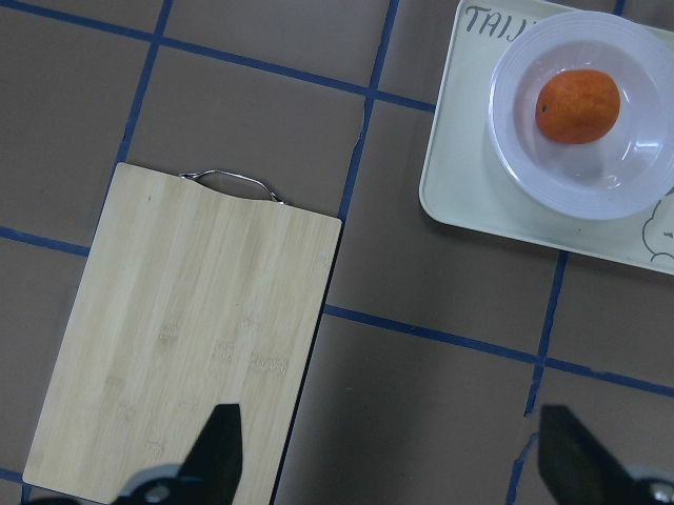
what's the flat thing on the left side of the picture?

it's a light wooden cutting board with a metal handle.

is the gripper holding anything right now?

no, nothing

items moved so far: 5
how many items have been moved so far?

5 items

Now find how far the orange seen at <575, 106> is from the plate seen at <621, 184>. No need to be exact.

roughly 116 mm

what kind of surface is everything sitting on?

it's all on a dark grey tiled surface with blue lines between the tiles.

